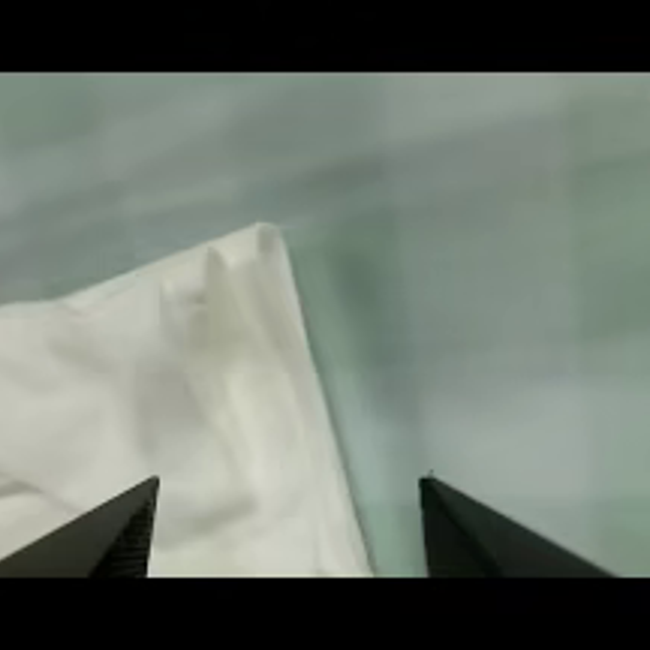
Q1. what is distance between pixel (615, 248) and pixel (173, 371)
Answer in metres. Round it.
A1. 0.12

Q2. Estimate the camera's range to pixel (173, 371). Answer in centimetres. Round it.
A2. 20

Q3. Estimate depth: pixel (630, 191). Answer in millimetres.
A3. 152

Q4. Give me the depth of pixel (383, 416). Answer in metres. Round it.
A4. 0.18

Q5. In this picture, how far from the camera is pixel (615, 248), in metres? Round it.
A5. 0.15

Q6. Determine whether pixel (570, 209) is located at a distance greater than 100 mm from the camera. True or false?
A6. True

